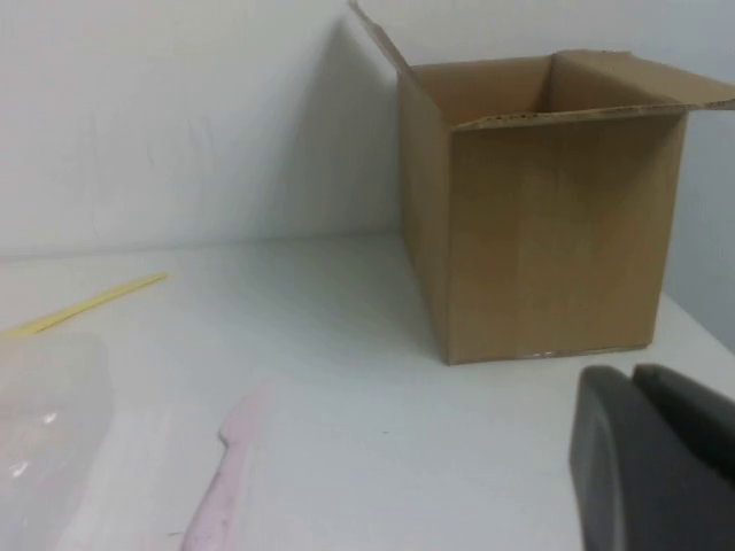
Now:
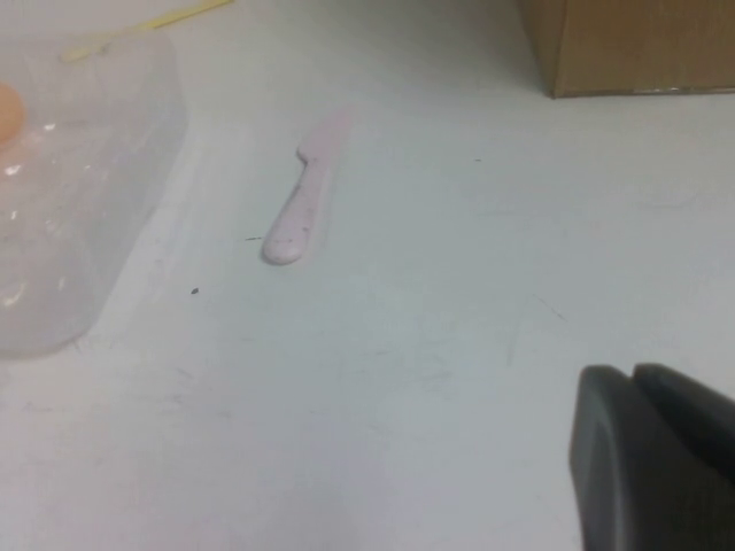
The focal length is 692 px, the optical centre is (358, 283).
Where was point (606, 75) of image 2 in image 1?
[491, 345]
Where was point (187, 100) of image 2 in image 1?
[114, 384]
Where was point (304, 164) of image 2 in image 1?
[226, 447]
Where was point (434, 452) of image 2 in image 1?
out of view
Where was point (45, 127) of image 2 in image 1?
out of view
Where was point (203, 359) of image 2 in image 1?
out of view
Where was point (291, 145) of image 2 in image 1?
[212, 426]
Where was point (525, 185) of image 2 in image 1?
[429, 457]
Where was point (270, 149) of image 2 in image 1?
[192, 433]
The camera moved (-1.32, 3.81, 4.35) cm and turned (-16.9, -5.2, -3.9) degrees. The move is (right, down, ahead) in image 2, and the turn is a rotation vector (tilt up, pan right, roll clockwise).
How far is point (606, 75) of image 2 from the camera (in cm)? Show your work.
Match in image 1: (491, 345)
Lens distortion: small
With the camera's turn undone = (491, 345) rotated by (16.9, 5.2, 3.9) degrees = (563, 149)
Parallax in y = 149 - 75 = 74 px
Pixels from centre = 149 - 283 = -134 px
Depth = (focal length * move down - pixels from centre * move ahead) / parallax = (692 * 3.81 - (-134) * 4.35) / 74 = (2636.52 - (-582.9)) / 74 = 3219.42 / 74 = 43.5 cm
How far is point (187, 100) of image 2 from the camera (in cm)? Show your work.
Match in image 1: (114, 384)
Lens distortion: small
With the camera's turn undone = (114, 384) rotated by (16.9, 5.2, 3.9) degrees = (183, 164)
Parallax in y = 164 - 100 = 64 px
Pixels from centre = 164 - 283 = -119 px
Depth = (focal length * move down - pixels from centre * move ahead) / parallax = (692 * 3.81 - (-119) * 4.35) / 64 = (2636.52 - (-517.65)) / 64 = 3154.17 / 64 = 49.3 cm
